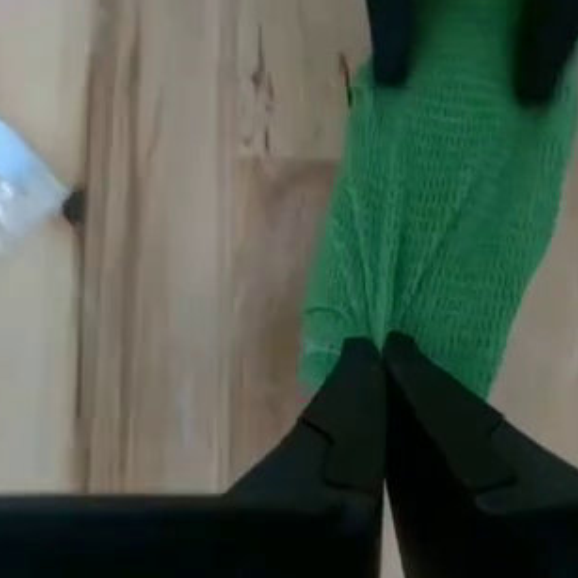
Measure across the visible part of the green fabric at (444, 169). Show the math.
Actual size ≈ 5.0 cm
Edge pixels: (345, 147), (560, 196)
Apparent size = √((560 - 345)² + (196 - 147)²) = 221 px
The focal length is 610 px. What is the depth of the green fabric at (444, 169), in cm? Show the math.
Distance = focal length × actual size / apparent size = 610 × 5.0 / 221 = 13.8 cm
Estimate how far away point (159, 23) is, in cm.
14.9
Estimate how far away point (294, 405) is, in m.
0.138
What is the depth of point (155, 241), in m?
0.141
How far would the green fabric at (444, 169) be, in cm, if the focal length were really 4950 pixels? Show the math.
Distance = focal length × actual size / apparent size = 4950 × 5.0 / 221 = 112.0 cm
